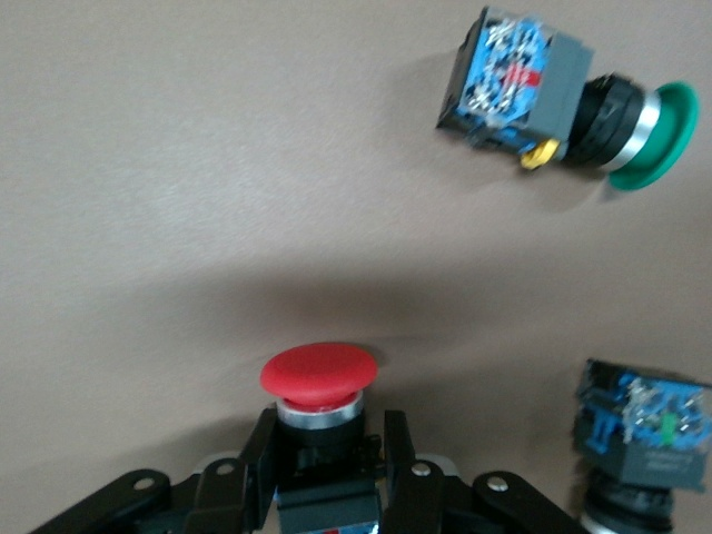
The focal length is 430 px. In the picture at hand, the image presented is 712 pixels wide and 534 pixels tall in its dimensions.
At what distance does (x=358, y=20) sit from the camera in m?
0.155

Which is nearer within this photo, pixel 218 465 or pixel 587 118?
pixel 218 465

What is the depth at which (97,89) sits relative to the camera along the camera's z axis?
0.477ft

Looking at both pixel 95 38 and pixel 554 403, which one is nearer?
pixel 95 38

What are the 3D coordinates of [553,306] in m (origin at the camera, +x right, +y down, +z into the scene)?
(0.078, 0.014, 0.172)

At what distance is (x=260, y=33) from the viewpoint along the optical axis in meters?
0.151

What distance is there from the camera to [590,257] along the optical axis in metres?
0.173

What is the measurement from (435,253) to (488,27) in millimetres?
78

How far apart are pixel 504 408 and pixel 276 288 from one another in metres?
0.102

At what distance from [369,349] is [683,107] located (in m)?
0.136

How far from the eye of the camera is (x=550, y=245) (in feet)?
0.559

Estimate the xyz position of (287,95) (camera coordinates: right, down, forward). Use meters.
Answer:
(-0.026, -0.063, 0.154)

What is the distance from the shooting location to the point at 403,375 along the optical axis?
167 mm

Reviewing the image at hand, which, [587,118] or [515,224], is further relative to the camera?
[515,224]

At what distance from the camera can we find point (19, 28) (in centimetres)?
14.2

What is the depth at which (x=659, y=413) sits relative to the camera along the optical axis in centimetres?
15.1

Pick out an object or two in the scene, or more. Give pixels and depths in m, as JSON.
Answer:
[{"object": "red button", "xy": [319, 385], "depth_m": 0.133}]

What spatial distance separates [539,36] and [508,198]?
0.056m
